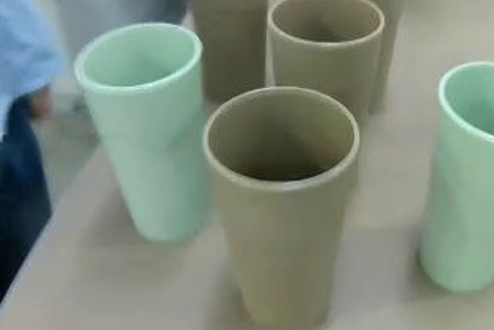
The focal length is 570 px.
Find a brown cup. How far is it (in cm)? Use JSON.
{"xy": [279, 143], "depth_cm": 42.0}
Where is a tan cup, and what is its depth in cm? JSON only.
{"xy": [339, 68], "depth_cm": 47.1}
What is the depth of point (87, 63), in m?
0.432
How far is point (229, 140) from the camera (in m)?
0.394
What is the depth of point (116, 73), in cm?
46.1
